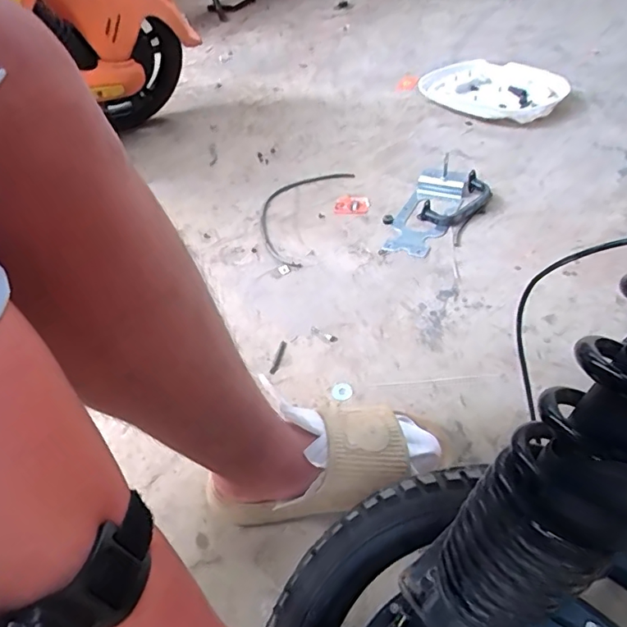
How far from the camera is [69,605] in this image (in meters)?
0.219

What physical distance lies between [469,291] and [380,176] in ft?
1.383

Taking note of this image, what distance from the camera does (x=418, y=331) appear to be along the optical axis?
776mm

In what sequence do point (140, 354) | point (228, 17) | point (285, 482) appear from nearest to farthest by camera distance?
point (140, 354) < point (285, 482) < point (228, 17)

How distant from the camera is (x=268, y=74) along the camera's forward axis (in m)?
1.585

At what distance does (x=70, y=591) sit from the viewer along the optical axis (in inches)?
8.62

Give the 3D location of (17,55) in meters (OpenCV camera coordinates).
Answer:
(-0.138, -0.120, 0.235)

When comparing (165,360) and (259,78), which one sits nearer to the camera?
(165,360)

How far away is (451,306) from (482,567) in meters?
0.631

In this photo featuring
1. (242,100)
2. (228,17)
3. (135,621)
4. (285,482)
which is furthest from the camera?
(228,17)

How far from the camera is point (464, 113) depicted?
122.2 cm

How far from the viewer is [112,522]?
0.792 ft

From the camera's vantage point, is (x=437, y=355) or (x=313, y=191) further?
(x=313, y=191)

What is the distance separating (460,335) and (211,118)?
1.027m

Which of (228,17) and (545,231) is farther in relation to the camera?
(228,17)

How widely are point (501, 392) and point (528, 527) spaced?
51.4 cm

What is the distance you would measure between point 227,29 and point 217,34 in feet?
0.143

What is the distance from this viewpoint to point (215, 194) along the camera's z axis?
113.5 cm

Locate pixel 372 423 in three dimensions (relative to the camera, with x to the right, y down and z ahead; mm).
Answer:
(67, 125, 573)

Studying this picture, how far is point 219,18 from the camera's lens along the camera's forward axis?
6.770 ft

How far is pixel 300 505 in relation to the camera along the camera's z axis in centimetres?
54.9

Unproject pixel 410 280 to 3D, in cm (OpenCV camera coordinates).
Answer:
(16.3, -5.6, 84.3)

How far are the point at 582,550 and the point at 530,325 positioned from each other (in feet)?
2.062
